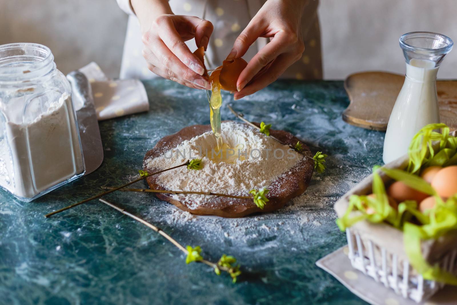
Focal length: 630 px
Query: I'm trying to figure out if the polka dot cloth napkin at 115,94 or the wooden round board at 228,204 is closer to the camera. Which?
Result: The wooden round board.
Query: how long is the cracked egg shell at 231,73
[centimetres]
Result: Approximately 5.0 cm.
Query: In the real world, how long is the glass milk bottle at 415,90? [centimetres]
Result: Approximately 18.4 cm.
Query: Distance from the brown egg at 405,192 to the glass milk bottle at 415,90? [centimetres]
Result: Approximately 20.8 cm.
